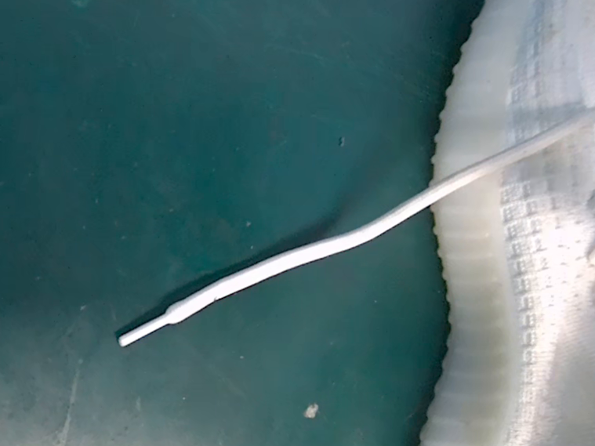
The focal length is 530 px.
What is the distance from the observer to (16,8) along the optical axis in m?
0.14

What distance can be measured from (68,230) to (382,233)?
0.423ft

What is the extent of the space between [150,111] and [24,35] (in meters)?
0.04

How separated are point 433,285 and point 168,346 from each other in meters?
0.13

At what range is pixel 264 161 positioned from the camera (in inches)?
7.47

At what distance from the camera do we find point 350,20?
0.21 m

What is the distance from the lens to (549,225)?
223 millimetres

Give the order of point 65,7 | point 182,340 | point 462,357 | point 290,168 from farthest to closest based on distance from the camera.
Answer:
point 462,357 → point 290,168 → point 182,340 → point 65,7

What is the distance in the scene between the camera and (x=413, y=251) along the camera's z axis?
0.793 feet

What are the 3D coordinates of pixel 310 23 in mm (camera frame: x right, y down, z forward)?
(0, -59, 201)

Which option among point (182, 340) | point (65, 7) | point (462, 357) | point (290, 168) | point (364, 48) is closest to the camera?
point (65, 7)

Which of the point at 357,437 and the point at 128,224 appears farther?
the point at 357,437

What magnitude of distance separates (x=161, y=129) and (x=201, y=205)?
25mm

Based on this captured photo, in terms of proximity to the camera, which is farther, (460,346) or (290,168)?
(460,346)

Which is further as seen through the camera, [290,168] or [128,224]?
[290,168]

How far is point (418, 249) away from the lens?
245 mm

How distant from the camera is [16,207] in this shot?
0.434 ft

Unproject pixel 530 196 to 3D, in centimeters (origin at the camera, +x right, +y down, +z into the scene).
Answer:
(7.5, -0.5, 22.3)

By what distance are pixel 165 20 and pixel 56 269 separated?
0.244 feet

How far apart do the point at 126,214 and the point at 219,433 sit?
80 mm

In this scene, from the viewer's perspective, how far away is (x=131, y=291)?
0.509 feet

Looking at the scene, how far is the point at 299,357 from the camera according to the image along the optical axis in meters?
0.20

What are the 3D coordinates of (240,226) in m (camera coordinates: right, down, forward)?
(-0.020, 0.002, 0.183)
